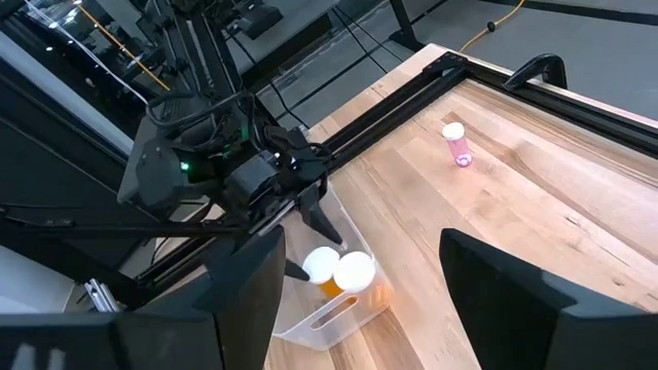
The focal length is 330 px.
Suppose this photo were printed on window glass so it reads correctly from indoors. Seen from outdoors, is the round white cap at (321, 261) to the left or right of the pink bottle at (453, 133)? Answer: Right
Reading the picture as a north-up map, is the pink bottle at (453, 133) further south than the round white cap at (321, 261)? Answer: No
Which has fewer pixel columns between it and the image's left edge: the round white cap at (321, 261) or the pink bottle at (453, 133)? Answer: The round white cap
Going from the bottom of the image toward the top, which do you get to later: the round white cap at (321, 261) or the pink bottle at (453, 133)? Answer: The pink bottle
